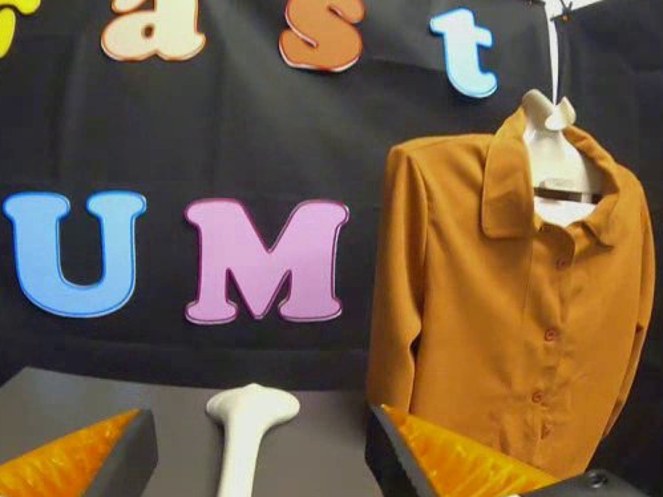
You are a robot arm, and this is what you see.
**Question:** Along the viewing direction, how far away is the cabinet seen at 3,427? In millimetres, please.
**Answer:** Around 365 mm

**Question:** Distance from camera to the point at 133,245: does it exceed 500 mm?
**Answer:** Yes

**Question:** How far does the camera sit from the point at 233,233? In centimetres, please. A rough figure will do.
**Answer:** Around 92 cm

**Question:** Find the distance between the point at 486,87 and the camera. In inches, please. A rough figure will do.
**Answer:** Around 41 in

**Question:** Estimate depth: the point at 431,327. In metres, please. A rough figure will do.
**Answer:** Around 0.45 m

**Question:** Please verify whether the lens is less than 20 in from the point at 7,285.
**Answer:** No

